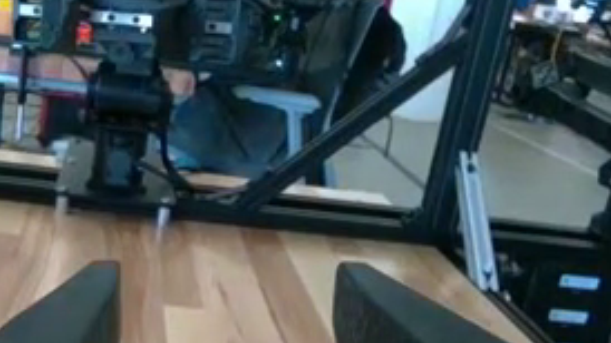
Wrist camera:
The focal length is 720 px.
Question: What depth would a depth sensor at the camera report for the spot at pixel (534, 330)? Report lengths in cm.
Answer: Roughly 67.8 centimetres.

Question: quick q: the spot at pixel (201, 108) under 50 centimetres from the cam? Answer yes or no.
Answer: No

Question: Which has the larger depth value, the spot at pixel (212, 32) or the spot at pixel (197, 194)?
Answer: The spot at pixel (197, 194), by depth.

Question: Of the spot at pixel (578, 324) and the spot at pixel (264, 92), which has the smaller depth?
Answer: I'd say the spot at pixel (264, 92).

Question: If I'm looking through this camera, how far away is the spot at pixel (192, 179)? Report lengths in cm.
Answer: Around 80.7 centimetres.

